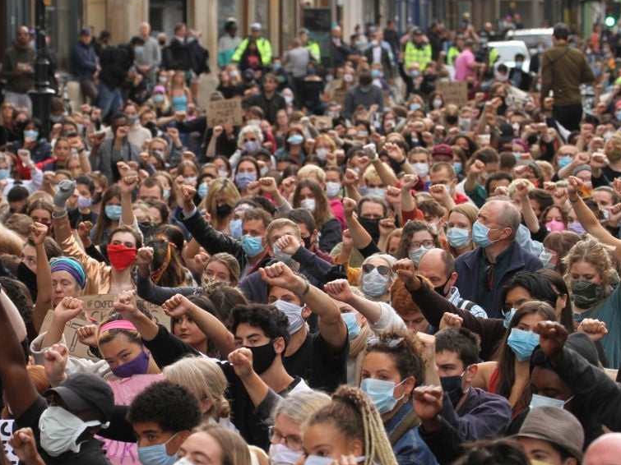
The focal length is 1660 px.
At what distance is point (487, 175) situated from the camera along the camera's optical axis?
47.7ft

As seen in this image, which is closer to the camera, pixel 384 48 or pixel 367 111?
pixel 367 111

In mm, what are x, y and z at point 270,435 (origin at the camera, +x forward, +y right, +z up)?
(6491, -157, -790)

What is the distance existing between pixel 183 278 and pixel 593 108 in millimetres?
13725

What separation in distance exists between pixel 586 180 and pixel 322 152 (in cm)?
428

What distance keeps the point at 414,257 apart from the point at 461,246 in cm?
61

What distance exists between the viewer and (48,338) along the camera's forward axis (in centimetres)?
780

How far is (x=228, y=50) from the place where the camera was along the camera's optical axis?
32854mm

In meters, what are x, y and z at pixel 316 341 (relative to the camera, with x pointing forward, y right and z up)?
(7.60, 0.03, -0.50)

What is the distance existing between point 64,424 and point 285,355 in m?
1.73

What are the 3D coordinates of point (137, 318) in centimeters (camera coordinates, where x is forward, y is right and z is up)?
(731, -76, -38)

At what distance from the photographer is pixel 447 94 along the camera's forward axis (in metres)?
25.1

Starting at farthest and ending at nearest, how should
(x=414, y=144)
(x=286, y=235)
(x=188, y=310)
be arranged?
(x=414, y=144), (x=286, y=235), (x=188, y=310)

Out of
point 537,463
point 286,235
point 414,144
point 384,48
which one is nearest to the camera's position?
point 537,463

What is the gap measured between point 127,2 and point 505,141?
17.1 m

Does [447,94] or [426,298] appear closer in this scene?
[426,298]

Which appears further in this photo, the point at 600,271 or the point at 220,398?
the point at 600,271

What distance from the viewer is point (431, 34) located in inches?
1627

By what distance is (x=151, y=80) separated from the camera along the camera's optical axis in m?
29.7

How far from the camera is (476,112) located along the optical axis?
2364 centimetres

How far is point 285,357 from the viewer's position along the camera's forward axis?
7770mm

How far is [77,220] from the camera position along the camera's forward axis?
45.2ft

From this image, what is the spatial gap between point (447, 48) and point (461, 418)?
35.0m
